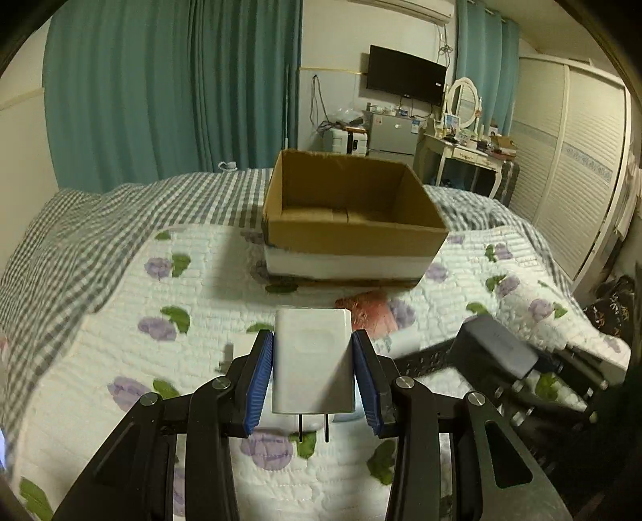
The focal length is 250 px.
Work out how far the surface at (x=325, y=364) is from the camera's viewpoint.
about 4.0 inches
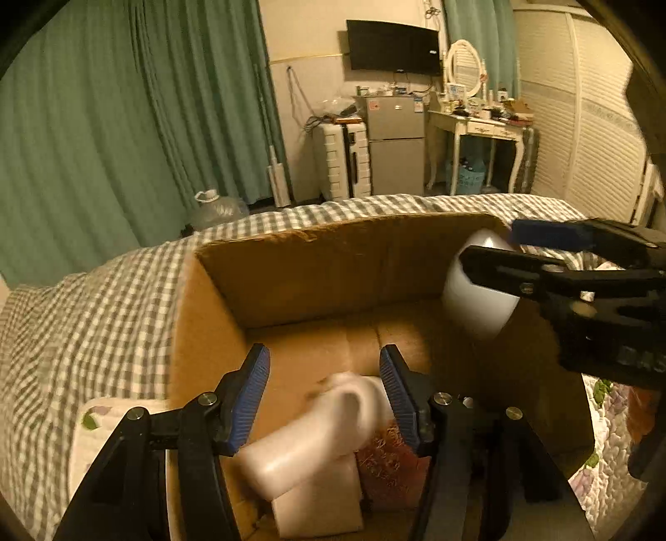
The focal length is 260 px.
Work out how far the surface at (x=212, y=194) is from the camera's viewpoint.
about 48.7 inches
